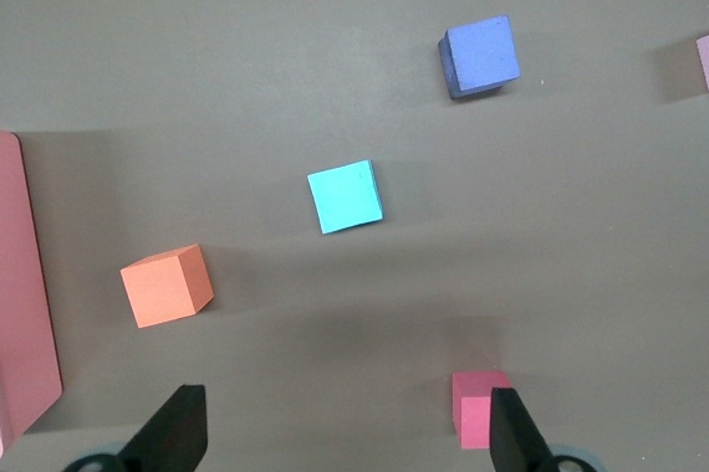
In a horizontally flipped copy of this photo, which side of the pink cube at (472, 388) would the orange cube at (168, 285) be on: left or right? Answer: right
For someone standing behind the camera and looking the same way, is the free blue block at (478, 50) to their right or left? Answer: right
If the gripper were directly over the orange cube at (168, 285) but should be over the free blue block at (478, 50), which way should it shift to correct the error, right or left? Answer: right
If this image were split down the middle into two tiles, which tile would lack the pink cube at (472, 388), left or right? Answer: left
